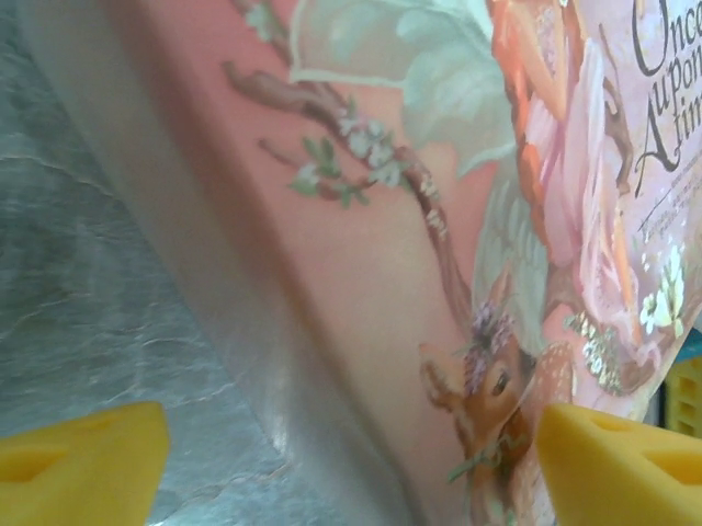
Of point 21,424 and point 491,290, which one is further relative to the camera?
point 21,424

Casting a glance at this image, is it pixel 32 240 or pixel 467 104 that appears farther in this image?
pixel 32 240

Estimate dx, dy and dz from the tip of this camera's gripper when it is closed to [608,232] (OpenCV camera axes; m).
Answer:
(0.068, -0.043, 0.019)

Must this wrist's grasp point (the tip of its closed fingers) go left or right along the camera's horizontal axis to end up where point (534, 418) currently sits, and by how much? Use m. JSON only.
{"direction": "right", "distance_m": 0.041}

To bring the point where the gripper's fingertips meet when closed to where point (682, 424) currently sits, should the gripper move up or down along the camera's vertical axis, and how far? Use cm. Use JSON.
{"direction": "down", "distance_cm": 4.5}

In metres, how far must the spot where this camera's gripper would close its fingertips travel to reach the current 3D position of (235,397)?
0.06

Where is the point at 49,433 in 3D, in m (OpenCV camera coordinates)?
(-0.052, 0.030, 0.076)

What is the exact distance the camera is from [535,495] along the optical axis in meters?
0.10

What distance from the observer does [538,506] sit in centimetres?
9.8

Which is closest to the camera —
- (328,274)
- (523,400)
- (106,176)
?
(328,274)

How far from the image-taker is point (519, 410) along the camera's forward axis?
0.295 feet

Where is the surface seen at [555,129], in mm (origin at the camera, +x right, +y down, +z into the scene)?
(45, -29, 91)

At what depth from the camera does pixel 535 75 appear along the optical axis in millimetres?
85

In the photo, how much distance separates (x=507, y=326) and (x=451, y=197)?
30 mm

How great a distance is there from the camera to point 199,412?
137 mm

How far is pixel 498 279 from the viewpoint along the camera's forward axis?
81 millimetres

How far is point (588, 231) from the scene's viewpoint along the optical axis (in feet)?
0.34

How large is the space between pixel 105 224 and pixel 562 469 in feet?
0.41

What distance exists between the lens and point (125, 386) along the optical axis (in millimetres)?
124

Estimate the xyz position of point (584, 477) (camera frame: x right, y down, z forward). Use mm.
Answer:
(43, 39, 77)

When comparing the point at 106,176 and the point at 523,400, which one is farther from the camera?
the point at 106,176

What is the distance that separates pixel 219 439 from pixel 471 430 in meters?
0.09

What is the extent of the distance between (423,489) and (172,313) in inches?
3.52

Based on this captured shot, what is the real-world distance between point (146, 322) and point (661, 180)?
164mm

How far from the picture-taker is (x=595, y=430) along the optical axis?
0.08 metres

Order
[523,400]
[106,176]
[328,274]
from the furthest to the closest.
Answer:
[106,176], [523,400], [328,274]

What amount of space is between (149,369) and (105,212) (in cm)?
4.7
